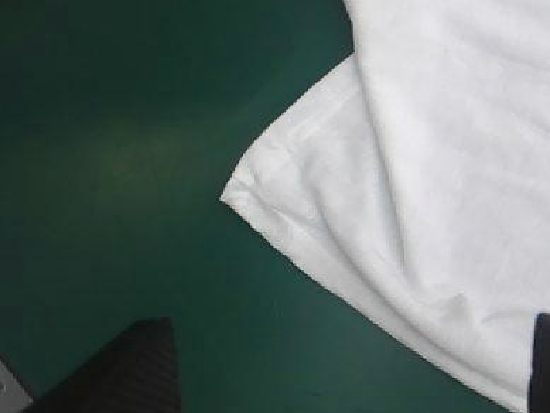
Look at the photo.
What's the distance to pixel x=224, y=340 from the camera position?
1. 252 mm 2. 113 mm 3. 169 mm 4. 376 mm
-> 4
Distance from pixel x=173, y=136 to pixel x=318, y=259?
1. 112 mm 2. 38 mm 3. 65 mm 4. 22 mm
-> 1
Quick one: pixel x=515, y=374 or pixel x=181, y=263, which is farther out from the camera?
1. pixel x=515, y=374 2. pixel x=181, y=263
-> 2
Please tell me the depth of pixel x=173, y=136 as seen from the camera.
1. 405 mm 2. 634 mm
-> 1
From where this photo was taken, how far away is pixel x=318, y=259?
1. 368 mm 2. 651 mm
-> 1
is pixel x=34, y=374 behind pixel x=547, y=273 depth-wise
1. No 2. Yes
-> 2
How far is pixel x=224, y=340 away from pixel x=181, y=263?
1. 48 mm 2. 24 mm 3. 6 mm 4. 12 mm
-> 1
